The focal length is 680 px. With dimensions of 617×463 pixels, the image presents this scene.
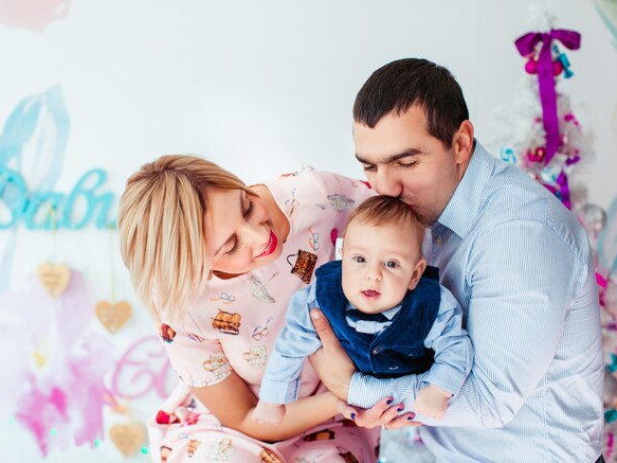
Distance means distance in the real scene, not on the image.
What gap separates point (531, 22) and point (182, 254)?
150cm

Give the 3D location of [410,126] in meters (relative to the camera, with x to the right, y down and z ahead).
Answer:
(0.24, -0.24, 1.57)

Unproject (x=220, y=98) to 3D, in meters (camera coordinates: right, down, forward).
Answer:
(-0.36, -0.55, 2.78)

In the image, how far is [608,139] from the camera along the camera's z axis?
108 inches

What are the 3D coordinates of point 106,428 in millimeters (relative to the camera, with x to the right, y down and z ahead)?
(-864, 841, 2895)

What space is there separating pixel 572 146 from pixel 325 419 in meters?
1.25

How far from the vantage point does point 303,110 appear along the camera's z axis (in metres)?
2.78

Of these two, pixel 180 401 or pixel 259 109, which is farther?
pixel 259 109

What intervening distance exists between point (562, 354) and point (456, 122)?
590 millimetres

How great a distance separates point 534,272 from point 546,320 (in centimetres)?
10

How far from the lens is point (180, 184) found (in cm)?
170

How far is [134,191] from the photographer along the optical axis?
1.74 m

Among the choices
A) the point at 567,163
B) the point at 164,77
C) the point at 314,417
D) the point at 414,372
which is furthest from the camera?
the point at 164,77

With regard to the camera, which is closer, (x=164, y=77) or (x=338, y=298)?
(x=338, y=298)

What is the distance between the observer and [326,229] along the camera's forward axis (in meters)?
2.04

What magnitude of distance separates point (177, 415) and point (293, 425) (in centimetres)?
41

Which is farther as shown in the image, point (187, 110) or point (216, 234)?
point (187, 110)

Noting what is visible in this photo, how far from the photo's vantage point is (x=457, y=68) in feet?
8.87

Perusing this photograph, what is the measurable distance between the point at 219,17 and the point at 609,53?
156 centimetres

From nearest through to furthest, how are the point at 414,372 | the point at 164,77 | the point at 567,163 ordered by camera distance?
the point at 414,372
the point at 567,163
the point at 164,77

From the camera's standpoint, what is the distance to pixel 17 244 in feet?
9.25

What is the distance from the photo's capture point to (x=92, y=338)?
285 cm

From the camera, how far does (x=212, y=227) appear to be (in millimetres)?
1720
